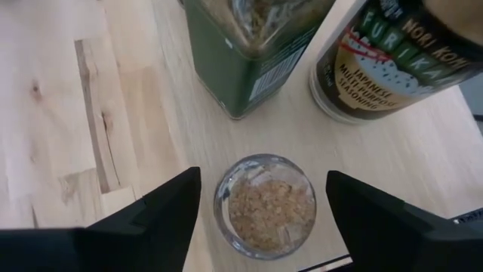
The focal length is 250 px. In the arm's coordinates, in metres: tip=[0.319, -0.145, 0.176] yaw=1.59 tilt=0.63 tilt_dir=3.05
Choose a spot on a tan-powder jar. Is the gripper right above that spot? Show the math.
Tan-powder jar: at (264, 205)
Going straight down, the gripper lands at: (266, 179)
Offset right in the picture: about -0.004 m
Offset up in the picture: about -0.012 m
Picture right, in the arm's axes = (cos(yaw), sin(yaw)) = (cos(1.59), sin(1.59)) = (-0.019, 1.000)
Picture up, in the arm's axes = (-sin(yaw), cos(yaw)) = (-1.000, -0.019)
Move = offset right * picture right + offset up * picture up = -0.004 * (-0.019, 1.000) + (-0.012) * (-1.000, -0.019) = (0.012, -0.004) m
Target = tip + move = (0.319, -0.145) + (0.012, -0.004) = (0.331, -0.149) m
Length of the move = sqrt(0.012^2 + (-0.004)^2) = 0.013 m
Lined up (within 0.02 m)? 0.013 < 0.02, so yes
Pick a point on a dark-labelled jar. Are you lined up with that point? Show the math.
Dark-labelled jar: at (385, 53)
Going straight down, the gripper lands at: (266, 179)
Offset right in the picture: about 0.042 m
Offset up in the picture: about 0.045 m
Picture right, in the arm's axes = (cos(yaw), sin(yaw)) = (cos(1.59), sin(1.59)) = (-0.019, 1.000)
Picture up, in the arm's axes = (-sin(yaw), cos(yaw)) = (-1.000, -0.019)
Move = offset right * picture right + offset up * picture up = 0.042 * (-0.019, 1.000) + 0.045 * (-1.000, -0.019) = (-0.046, 0.041) m
Target = tip + move = (0.319, -0.145) + (-0.046, 0.041) = (0.273, -0.104) m
Length of the move = sqrt((-0.046)^2 + 0.041^2) = 0.062 m
Lined up (within 0.02 m)? 0.062 >= 0.02, so no
